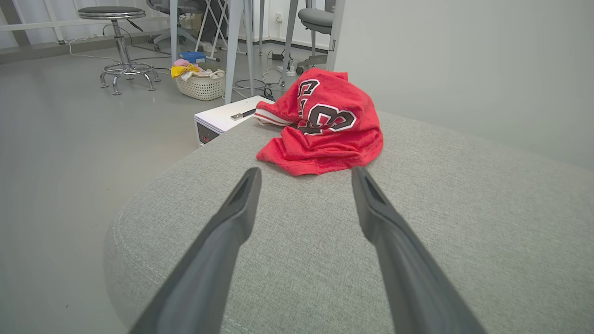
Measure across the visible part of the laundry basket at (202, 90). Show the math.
True size ~ 13.1 cm
Edges: (200, 77), (204, 100)
Apparent size = sqrt((204 - 200)**2 + (100 - 77)**2) = 23 px
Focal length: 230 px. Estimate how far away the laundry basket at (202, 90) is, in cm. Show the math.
Depth = focal length * true size / apparent size = 230 * 13.1 / 23 = 131.0 cm
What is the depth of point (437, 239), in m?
0.232
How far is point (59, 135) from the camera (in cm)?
99.9
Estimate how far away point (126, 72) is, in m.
1.444
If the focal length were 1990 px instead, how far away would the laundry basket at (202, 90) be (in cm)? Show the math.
Depth = focal length * true size / apparent size = 1990 * 13.1 / 23 = 1133.4 cm
